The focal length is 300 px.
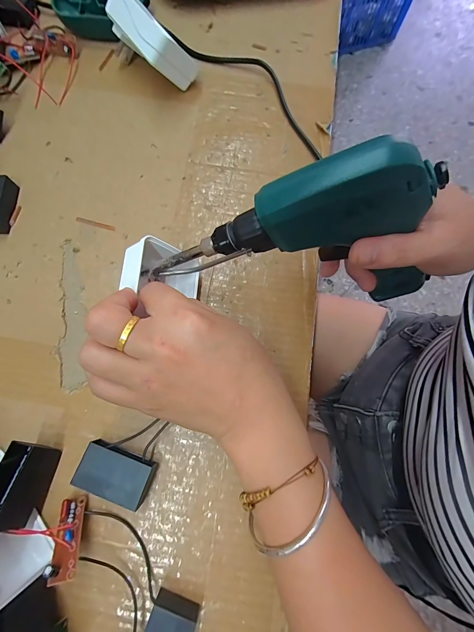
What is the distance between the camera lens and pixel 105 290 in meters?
0.25

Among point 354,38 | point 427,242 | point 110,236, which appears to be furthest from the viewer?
point 354,38

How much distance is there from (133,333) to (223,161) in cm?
20.8

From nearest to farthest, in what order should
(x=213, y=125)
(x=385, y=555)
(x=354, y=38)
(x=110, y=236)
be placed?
1. (x=110, y=236)
2. (x=213, y=125)
3. (x=385, y=555)
4. (x=354, y=38)

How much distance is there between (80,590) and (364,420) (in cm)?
29.1

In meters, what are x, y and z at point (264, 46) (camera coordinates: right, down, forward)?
(0.030, -0.291, 0.321)

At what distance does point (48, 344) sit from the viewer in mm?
237

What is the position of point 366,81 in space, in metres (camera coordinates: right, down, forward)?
(0.600, -1.089, 1.381)

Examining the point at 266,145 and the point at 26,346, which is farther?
the point at 266,145

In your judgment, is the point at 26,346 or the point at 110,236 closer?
the point at 26,346

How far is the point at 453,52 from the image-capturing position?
4.728 ft

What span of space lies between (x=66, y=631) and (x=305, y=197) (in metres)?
0.30

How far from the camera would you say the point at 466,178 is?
1.25 meters

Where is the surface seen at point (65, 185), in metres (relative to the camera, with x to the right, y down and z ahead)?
(-0.159, -0.121, 0.276)

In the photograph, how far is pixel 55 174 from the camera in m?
0.28

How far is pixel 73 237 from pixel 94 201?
0.04 metres

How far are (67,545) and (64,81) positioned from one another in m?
0.41

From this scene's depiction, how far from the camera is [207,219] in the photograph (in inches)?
10.45

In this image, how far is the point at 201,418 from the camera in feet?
0.56

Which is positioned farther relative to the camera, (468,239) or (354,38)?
(354,38)

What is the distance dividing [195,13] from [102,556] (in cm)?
52.0

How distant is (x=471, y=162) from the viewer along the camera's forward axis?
1279 mm

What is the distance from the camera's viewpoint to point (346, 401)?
0.39 m
